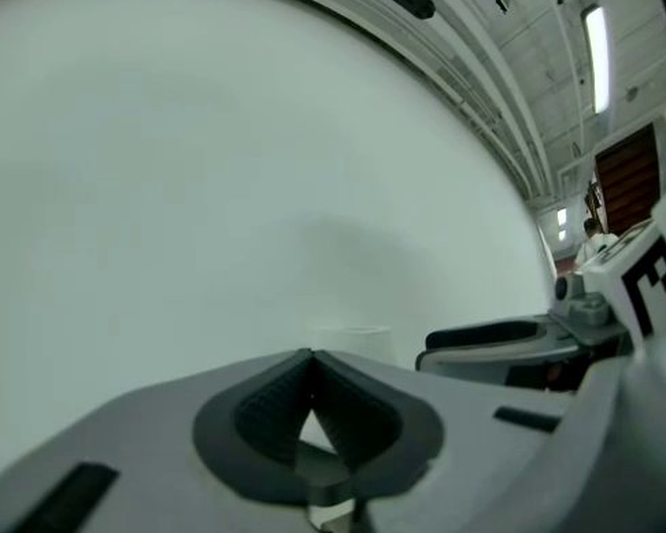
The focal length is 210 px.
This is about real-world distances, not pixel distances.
Report the point-to-point distance between the point at [303, 370] and the point at [392, 293].

21.9 centimeters

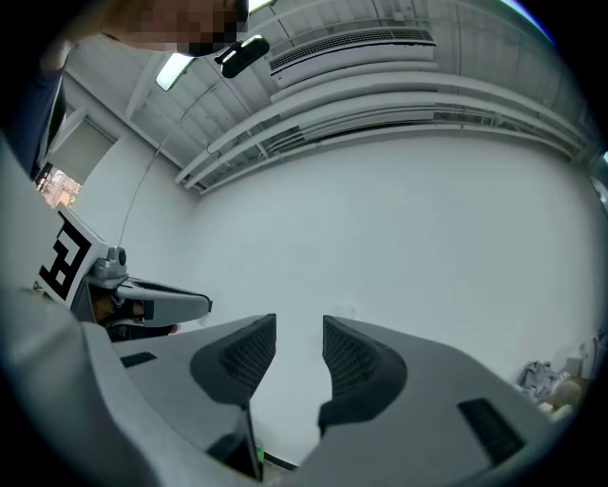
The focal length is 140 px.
Report the point-to-point distance between the point at [281, 224] and the point at [320, 269].

44.2 centimeters

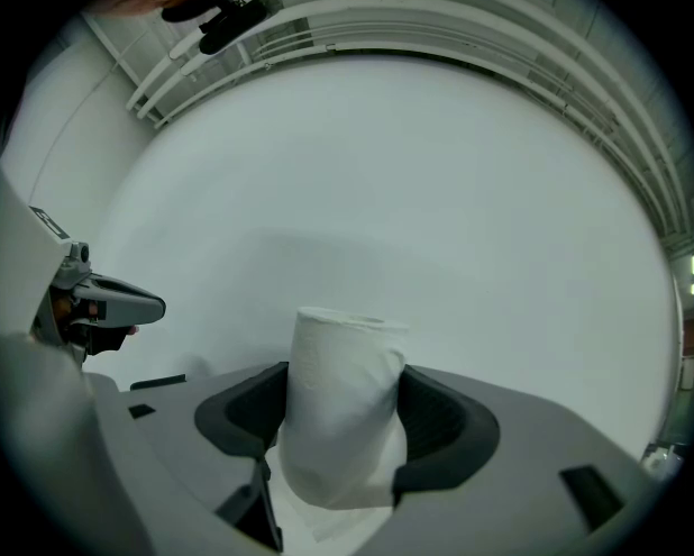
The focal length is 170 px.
Report the point-to-point distance between the point at [394, 154] and the point at [474, 319].

26.3 centimeters

